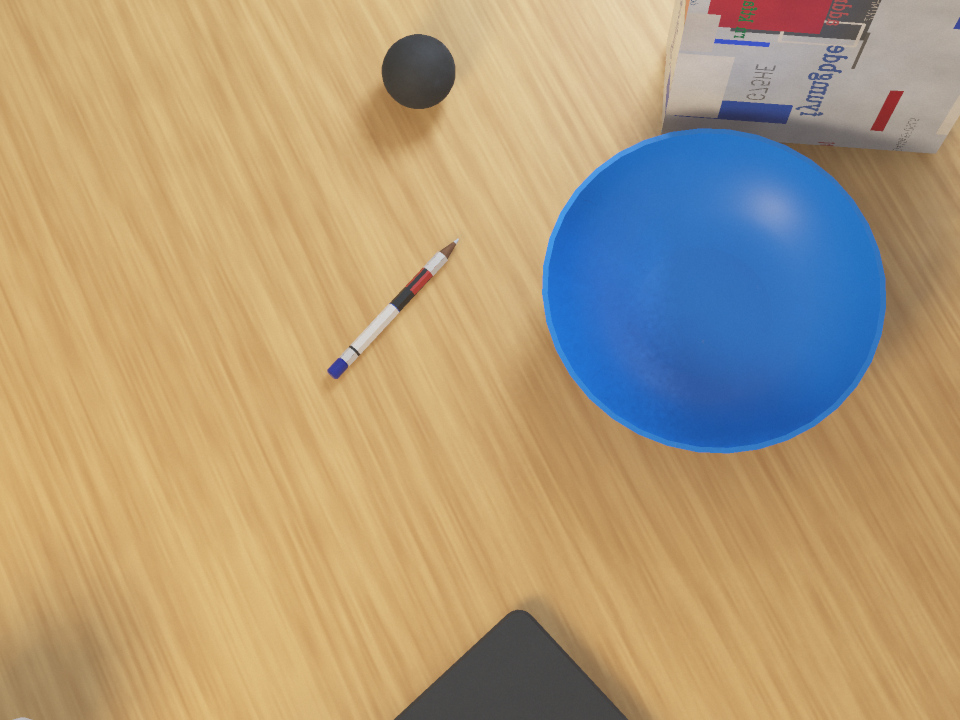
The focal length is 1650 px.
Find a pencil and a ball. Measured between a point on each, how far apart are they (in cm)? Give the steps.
Pencil: at (390, 311), depth: about 92.4 cm
Ball: at (418, 71), depth: about 92.9 cm
Offset across the image: about 13.7 cm
Depth offset = 92.9 - 92.4 = 0.5 cm
Total distance = sqrt(offset across the image^2 + depth offset^2) = sqrt(13.7^2 + 0.5^2) = 13.7 cm
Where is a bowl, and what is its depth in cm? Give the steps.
Pixel: (714, 290)
Opposite edges: (542, 290), (885, 290)
Apparent size = 885 - 542 = 343 px
Actual size: about 18.4 cm
Distance from the camera = focal length * actual size / apparent size = 1650 * 18.4 / 343 = 88.5 cm
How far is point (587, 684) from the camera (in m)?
0.860
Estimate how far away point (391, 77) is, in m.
0.936
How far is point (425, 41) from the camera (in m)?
0.935
